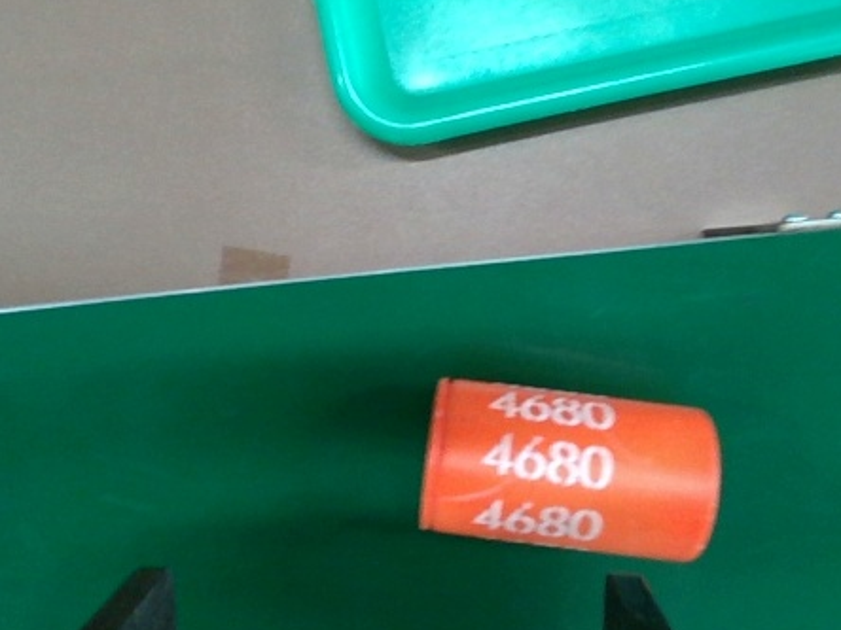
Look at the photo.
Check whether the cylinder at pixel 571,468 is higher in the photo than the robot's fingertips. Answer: Yes
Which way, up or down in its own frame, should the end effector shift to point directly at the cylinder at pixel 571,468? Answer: Up
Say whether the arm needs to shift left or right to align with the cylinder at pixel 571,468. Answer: Right
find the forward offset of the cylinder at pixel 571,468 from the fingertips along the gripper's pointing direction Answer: 0.009 metres
